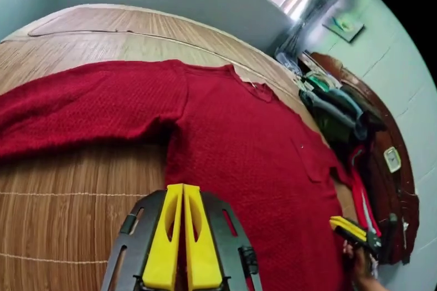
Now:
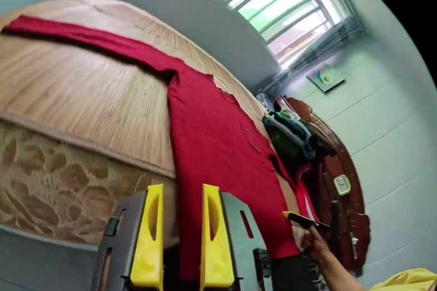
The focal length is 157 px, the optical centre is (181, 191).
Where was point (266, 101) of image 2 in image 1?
[288, 61]
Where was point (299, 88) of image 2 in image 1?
[319, 39]
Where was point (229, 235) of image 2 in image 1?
moved
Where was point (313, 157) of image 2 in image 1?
[365, 137]
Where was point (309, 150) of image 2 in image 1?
[361, 129]
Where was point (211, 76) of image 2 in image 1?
[230, 68]
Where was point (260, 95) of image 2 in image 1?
[279, 55]
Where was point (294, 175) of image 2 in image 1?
[347, 163]
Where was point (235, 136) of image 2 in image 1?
[292, 183]
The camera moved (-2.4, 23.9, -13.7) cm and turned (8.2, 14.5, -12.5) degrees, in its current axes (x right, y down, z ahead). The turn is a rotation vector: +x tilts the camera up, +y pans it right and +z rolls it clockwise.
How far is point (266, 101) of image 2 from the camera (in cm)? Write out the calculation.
Match in image 1: (288, 61)
Lens distortion: too large to triangulate
Depth ≈ 176.3 cm
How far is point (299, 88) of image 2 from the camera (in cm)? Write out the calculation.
Match in image 1: (319, 39)
Lens distortion: too large to triangulate
Depth ≈ 161.1 cm
